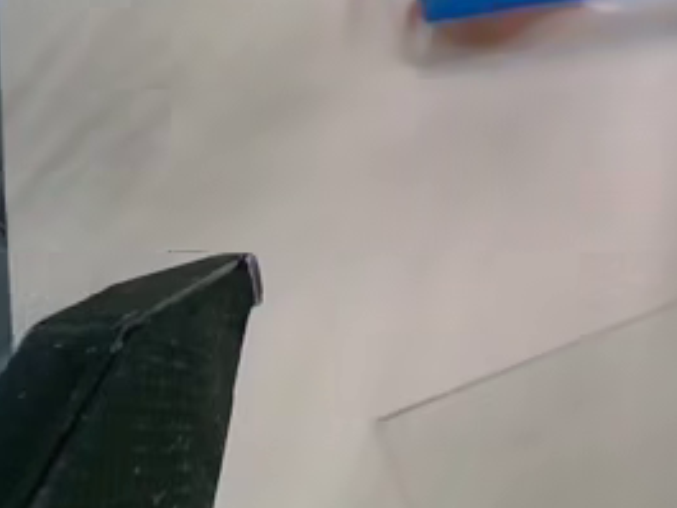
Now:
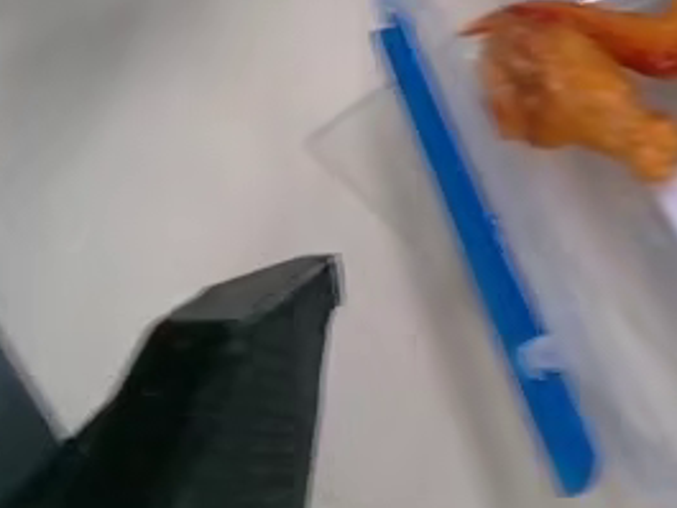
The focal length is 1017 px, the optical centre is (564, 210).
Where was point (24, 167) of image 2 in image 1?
hidden
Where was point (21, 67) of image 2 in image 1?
[164, 211]
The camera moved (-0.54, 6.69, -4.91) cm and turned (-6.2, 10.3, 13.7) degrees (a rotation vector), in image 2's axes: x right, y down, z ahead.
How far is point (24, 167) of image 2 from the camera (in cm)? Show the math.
In image 1: hidden, so can't triangulate
Estimated depth ~ 39.6 cm
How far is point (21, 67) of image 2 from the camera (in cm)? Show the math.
In image 1: (164, 211)
Lens distortion: small
Without the rotation = (164, 211) rotated by (6.2, -10.3, -13.7) degrees = (-65, 223)
Shift in y = 223 - 67 = 156 px
Pixels from centre = 223 - 210 = 13 px
Depth = (focal length * move down - pixels from centre * move ahead) / shift = (1017 * 6.69 - 13 * (-4.91)) / 156 = (6803.73 - (-63.83)) / 156 = 6867.56 / 156 = 44.0 cm
